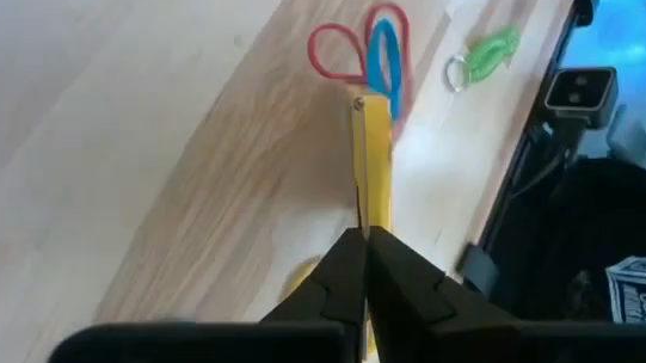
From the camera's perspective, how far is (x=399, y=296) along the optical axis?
0.071 meters

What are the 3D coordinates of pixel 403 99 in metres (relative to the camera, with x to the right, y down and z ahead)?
(0.048, -0.049, 0.230)

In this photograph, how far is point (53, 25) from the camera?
125 mm

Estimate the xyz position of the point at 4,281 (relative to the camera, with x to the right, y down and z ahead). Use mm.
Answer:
(-102, 32, 125)

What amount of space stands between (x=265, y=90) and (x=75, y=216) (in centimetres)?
8.9

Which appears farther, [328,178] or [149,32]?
[328,178]

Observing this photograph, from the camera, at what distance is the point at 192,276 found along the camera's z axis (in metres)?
0.163

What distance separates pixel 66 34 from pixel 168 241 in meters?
0.081

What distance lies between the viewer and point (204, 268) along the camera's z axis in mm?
166

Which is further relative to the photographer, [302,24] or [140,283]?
[302,24]

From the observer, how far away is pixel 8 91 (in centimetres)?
12.0

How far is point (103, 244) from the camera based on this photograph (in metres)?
0.141

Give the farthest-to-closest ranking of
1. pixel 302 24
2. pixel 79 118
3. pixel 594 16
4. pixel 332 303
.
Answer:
pixel 594 16 > pixel 302 24 > pixel 79 118 > pixel 332 303

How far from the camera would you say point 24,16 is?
12.1 cm

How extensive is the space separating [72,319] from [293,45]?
141 millimetres

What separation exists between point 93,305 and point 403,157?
173 millimetres

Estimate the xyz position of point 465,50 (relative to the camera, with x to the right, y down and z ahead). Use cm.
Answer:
(9.9, -9.1, 26.5)

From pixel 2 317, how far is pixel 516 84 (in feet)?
1.138

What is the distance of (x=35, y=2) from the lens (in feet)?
0.399

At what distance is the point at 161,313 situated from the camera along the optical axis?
157 millimetres

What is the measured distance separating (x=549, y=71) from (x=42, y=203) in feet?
1.274

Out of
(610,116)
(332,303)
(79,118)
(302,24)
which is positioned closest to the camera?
(332,303)

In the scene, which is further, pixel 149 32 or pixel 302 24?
pixel 302 24
